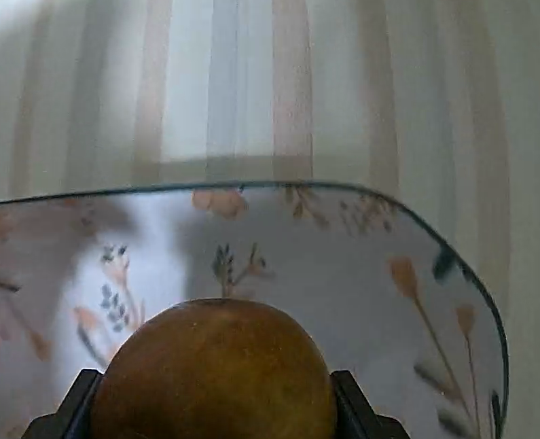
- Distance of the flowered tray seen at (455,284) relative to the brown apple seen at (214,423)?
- 8.8 centimetres.
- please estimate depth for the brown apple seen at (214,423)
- 7.7 centimetres.
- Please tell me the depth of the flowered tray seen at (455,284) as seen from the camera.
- 12.5 centimetres.
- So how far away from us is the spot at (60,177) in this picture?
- 18.8 centimetres.
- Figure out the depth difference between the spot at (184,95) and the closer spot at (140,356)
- 9.0 centimetres.
